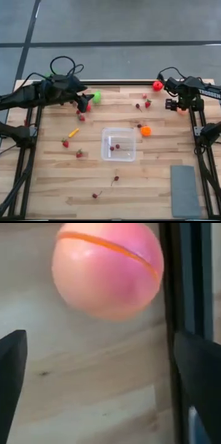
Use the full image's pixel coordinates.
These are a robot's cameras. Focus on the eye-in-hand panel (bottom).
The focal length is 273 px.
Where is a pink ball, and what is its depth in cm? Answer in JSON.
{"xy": [107, 261], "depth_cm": 11.1}
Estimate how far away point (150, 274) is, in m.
0.117
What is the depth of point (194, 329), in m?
0.166
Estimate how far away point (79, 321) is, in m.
0.160
